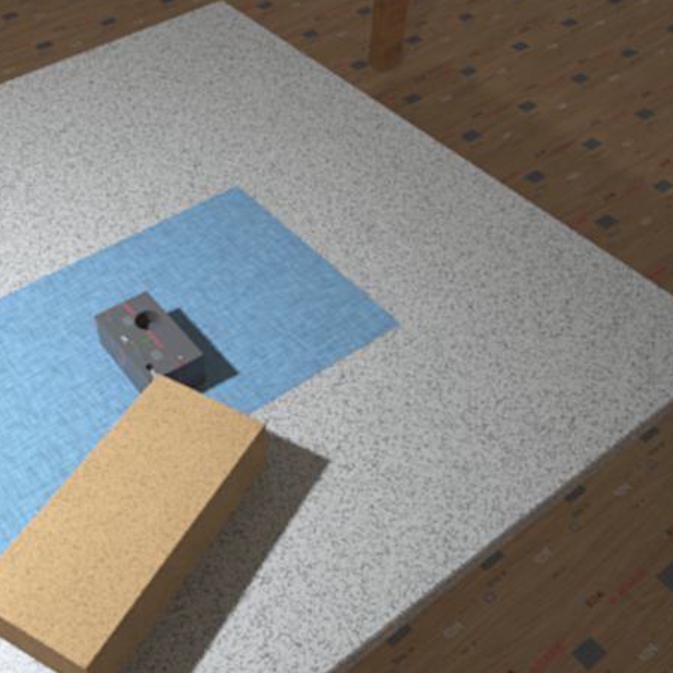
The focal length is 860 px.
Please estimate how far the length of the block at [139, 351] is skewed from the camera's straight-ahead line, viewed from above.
42°
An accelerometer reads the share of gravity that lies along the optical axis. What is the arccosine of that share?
43°
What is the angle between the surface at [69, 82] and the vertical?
90°
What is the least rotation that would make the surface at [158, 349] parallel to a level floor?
0°
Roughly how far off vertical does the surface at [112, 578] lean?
90°
